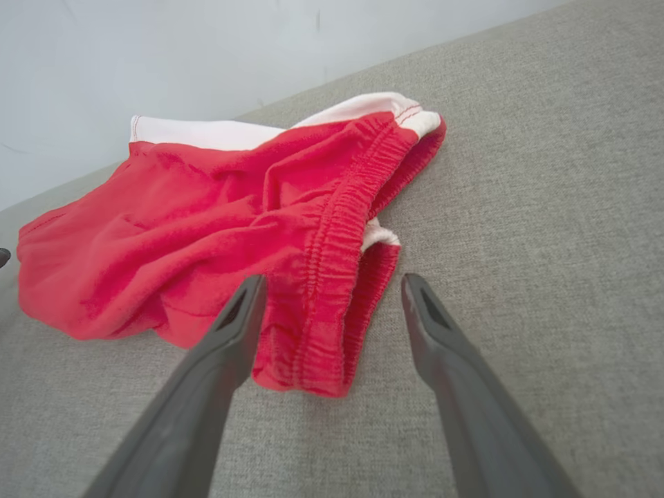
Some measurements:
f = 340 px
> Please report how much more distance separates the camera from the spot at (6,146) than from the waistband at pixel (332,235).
About 44.5 centimeters
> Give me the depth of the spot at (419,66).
About 23.1 centimeters
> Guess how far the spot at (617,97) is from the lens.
About 14.5 centimeters
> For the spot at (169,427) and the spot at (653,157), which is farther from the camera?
The spot at (653,157)
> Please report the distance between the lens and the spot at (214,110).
About 47.2 centimeters
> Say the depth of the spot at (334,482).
About 10.9 centimeters
